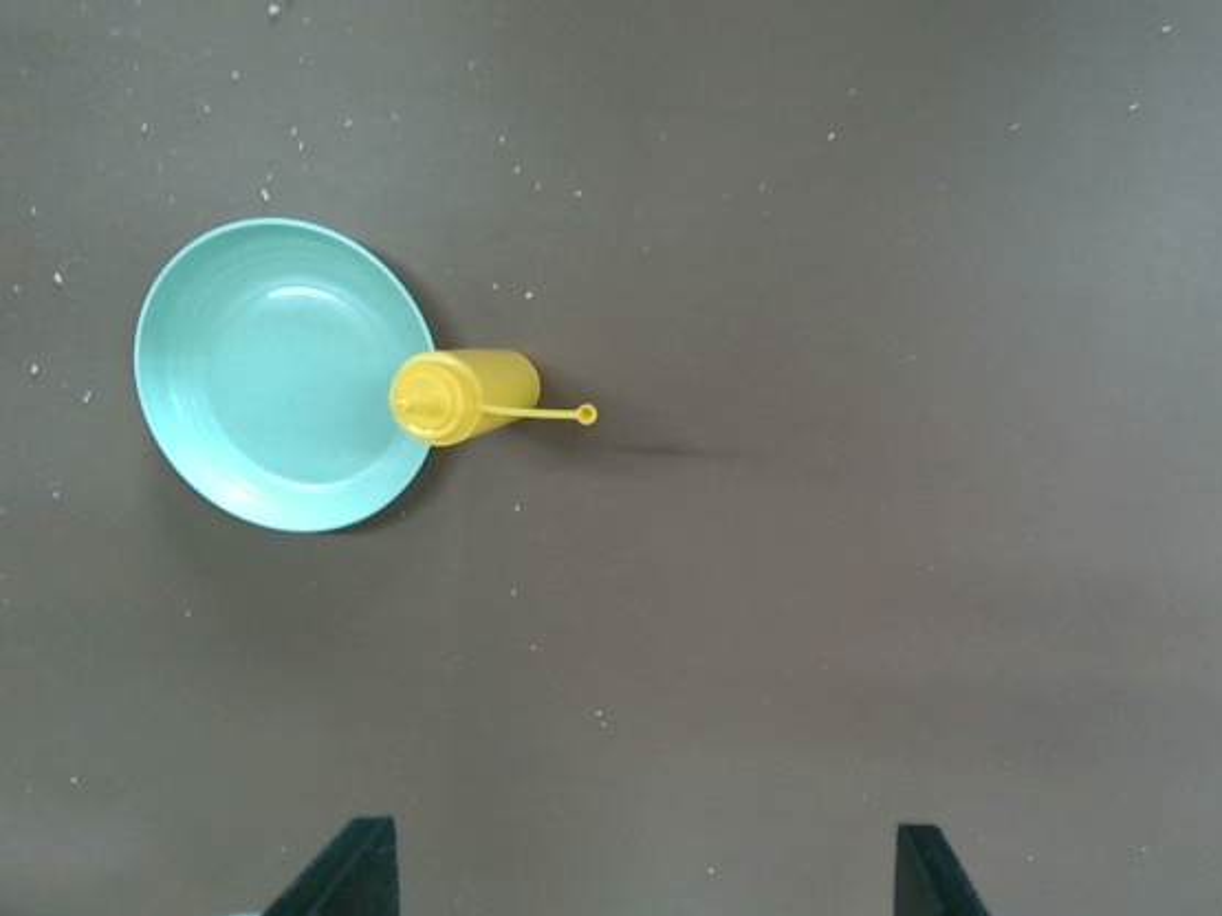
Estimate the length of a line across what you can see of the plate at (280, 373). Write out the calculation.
Physical size ≈ 19.7 cm
Edge pixels: (275, 526), (288, 220)
Size in the image = √((288 - 275)² + (526 - 220)²) = 306 px
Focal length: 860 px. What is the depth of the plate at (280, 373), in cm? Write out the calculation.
Depth = focal length · physical size / size in the image = 860 · 19.7 / 306 = 55.4 cm
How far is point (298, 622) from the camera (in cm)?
60.9
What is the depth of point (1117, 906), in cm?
64.9
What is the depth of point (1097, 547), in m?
0.586
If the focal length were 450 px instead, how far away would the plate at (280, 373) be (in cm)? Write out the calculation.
Depth = focal length · physical size / size in the image = 450 · 19.7 / 306 = 29.0 cm
